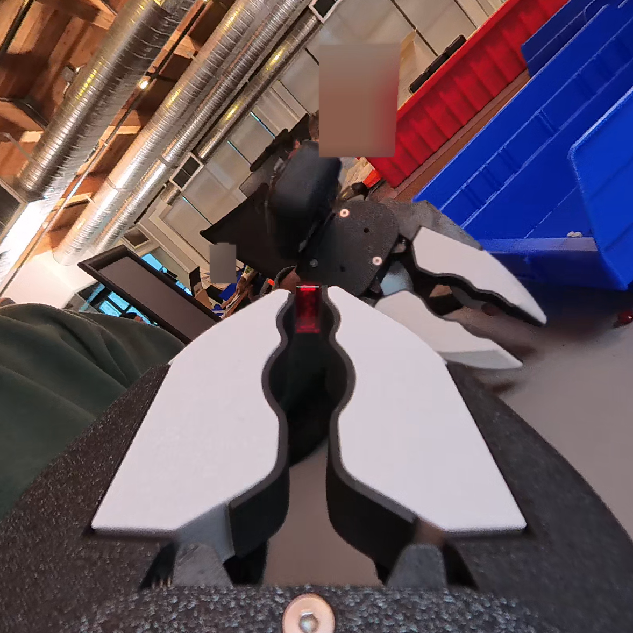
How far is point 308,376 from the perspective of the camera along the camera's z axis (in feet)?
1.39

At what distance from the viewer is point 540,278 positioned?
11.05 inches

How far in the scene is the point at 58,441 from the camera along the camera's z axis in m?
0.31

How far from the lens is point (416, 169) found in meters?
0.82

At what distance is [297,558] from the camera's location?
0.30 meters

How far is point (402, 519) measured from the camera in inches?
2.55

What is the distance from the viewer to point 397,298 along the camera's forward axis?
273mm

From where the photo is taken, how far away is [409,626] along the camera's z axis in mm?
49

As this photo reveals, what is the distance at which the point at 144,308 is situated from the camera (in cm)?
81.3

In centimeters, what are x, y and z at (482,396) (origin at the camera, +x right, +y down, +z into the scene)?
(3.3, 1.6, 8.8)
